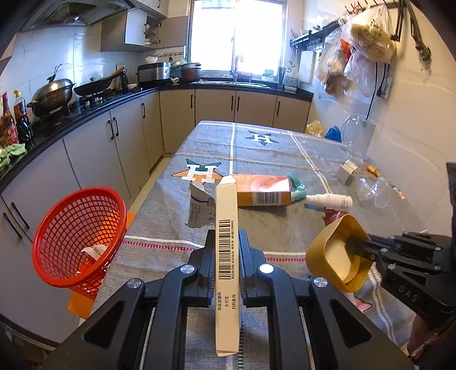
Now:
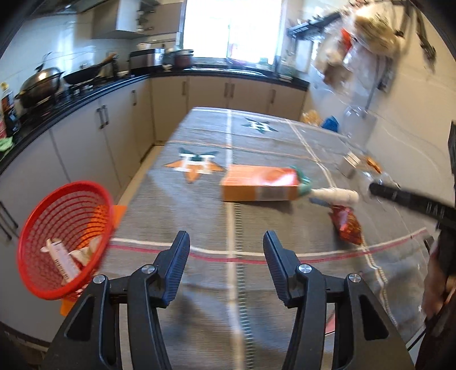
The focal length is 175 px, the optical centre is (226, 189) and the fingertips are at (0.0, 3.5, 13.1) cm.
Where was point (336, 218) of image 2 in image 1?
[329, 222]
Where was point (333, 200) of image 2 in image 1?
[326, 204]
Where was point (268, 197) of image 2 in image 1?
[263, 202]
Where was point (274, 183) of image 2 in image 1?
[269, 189]
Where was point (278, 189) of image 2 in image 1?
[272, 195]
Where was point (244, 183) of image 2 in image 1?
[242, 189]
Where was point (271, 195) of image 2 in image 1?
[266, 200]
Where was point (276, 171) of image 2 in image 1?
[272, 178]
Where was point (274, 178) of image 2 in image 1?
[268, 184]
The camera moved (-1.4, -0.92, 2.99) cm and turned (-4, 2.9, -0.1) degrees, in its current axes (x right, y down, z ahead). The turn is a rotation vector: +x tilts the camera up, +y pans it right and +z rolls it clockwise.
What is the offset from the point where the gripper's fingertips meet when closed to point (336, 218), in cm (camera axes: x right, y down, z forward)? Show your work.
Same point in image 1: (329, 222)
Lens distortion: too large to triangulate
Depth ≈ 22.2 cm
Right of the camera ≈ 16.3 cm
Down from the camera ≈ 4.4 cm
Offset = (right, down, depth) − fingertips = (16.3, 4.4, 22.2) − (0.0, 3.5, 13.1) = (16.3, 0.9, 9.1) cm
Between the fingers? no
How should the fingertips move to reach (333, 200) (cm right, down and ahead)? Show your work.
Same point in image 1: (326, 204)
Lens distortion: too large to triangulate
Depth ≈ 25.0 cm
Right of the camera ≈ 17.5 cm
Down from the camera ≈ 1.8 cm
Offset = (right, down, depth) − fingertips = (17.5, 1.8, 25.0) − (0.0, 3.5, 13.1) = (17.5, -1.7, 11.9) cm
Between the fingers? no
